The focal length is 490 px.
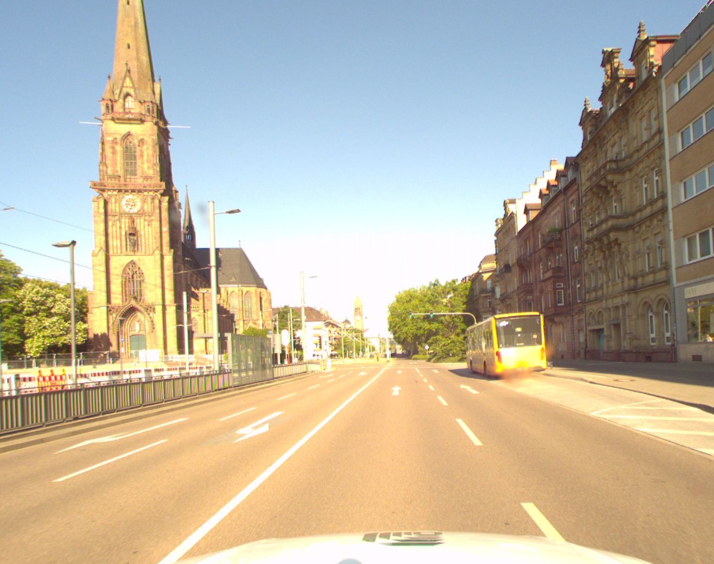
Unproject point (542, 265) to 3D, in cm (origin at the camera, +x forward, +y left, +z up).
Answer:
(5338, -2075, 176)

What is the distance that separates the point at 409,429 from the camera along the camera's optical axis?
926cm

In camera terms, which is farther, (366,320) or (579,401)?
(366,320)

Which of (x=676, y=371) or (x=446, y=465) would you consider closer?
(x=446, y=465)

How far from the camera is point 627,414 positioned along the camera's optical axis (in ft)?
31.7

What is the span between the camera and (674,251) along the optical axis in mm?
27076

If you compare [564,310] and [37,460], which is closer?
[37,460]

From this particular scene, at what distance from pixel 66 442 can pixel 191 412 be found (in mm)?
5549

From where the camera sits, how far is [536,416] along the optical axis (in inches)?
405

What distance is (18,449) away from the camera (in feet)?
33.1

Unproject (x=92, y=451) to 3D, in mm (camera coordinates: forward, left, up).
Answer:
(9328, 4961, -3182)

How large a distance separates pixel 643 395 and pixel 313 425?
915cm

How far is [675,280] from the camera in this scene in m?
26.9

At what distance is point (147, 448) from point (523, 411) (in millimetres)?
8162

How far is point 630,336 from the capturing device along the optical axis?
3133cm

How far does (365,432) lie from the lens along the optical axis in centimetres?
912

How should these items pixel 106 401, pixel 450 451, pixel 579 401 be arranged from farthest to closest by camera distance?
pixel 106 401 → pixel 579 401 → pixel 450 451

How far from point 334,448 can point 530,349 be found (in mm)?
17774

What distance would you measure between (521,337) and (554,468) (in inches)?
720

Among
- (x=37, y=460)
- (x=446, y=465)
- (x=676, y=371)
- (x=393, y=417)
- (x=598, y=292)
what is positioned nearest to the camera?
(x=446, y=465)

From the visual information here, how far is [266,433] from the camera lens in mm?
9744

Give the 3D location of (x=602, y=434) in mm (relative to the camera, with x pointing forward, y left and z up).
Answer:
(7898, -4271, -2606)

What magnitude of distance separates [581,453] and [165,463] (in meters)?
6.27
